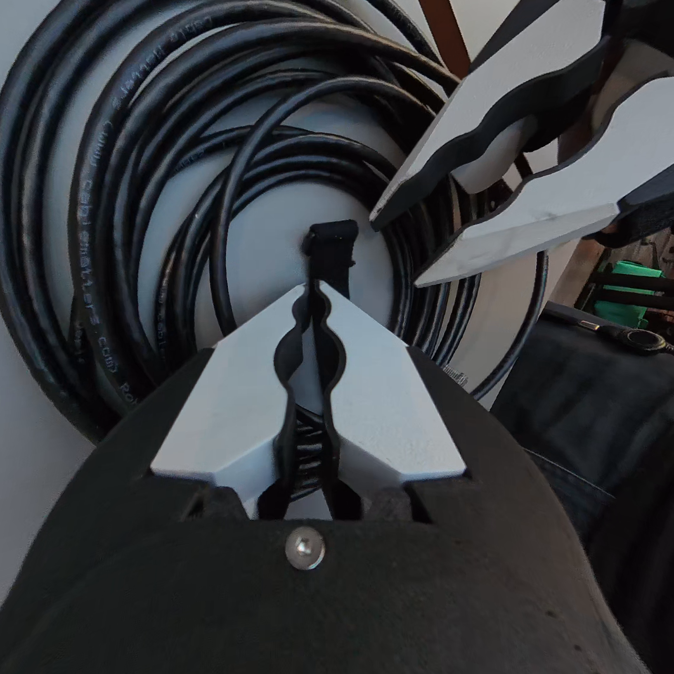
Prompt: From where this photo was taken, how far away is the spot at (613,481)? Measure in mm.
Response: approximately 274 millimetres

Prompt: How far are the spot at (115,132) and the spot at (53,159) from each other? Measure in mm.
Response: approximately 28 millimetres

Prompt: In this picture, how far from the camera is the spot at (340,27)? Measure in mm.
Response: approximately 103 millimetres

